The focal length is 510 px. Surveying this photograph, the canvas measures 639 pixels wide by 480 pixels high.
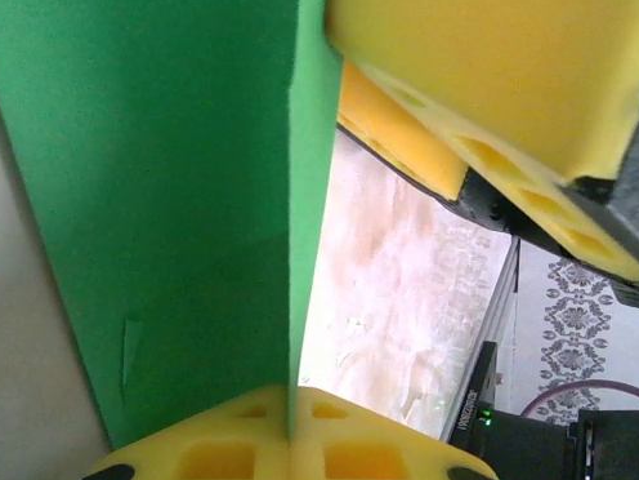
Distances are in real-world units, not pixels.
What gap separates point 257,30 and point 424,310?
7.95 inches

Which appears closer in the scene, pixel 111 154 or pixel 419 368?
pixel 111 154

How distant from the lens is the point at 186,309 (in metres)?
0.083

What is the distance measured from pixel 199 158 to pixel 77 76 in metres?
0.019

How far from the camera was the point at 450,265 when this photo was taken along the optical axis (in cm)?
29.1

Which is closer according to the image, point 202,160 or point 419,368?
point 202,160

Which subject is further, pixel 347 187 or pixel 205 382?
pixel 347 187

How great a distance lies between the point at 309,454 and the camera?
0.223ft

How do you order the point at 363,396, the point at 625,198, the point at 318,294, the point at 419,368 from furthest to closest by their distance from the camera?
1. the point at 419,368
2. the point at 363,396
3. the point at 318,294
4. the point at 625,198

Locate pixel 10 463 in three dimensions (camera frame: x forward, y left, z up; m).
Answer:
(0.063, 0.040, -0.029)

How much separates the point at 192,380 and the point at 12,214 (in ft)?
0.138

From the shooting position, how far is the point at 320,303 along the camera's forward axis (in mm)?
142

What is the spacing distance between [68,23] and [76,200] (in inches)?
0.87

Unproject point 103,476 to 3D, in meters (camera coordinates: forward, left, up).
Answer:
(0.060, 0.026, -0.029)

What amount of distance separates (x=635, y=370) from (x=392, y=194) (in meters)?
0.584

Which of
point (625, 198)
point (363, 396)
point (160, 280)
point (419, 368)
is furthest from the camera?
point (419, 368)

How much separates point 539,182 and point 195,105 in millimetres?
46

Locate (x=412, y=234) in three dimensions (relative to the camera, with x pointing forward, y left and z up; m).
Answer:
(0.218, -0.039, 0.003)

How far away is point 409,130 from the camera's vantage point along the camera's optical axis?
117 millimetres

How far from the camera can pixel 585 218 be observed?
2.56 inches

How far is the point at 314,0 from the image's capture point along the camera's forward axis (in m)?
0.060

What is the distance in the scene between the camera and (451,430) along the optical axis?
1.150 feet

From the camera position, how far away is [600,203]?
0.057m
